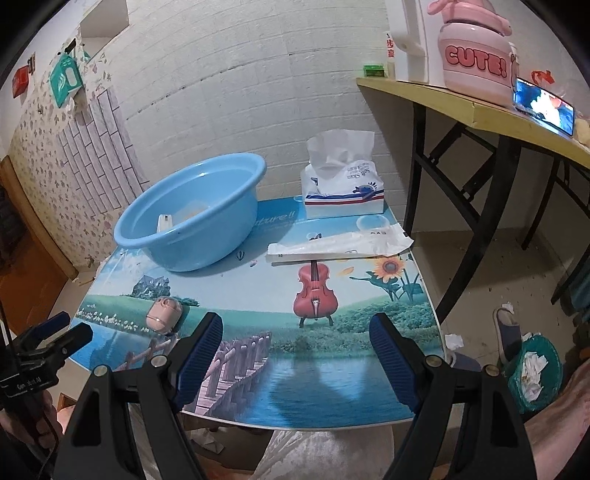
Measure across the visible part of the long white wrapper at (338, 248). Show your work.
Physical size ~ 18.6 cm
Endpoints: (266, 261), (407, 236)
Size in pixels = sqrt((407 - 266)**2 + (261 - 236)**2) = 143 px
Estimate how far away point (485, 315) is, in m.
0.648
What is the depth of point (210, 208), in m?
0.218
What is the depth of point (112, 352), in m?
0.209
